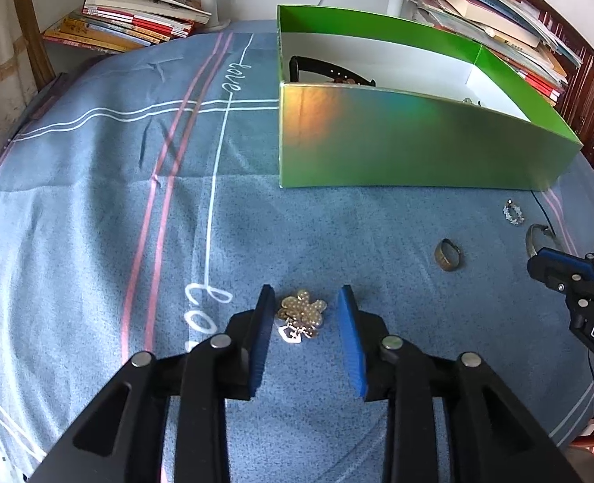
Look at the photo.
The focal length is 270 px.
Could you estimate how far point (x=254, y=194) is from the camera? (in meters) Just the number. 0.164
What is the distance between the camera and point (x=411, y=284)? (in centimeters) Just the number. 13.9
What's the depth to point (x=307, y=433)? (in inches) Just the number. 3.9
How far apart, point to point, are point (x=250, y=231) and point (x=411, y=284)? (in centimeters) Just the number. 9.7
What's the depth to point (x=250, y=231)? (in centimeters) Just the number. 15.1
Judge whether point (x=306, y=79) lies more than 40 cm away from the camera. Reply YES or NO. NO
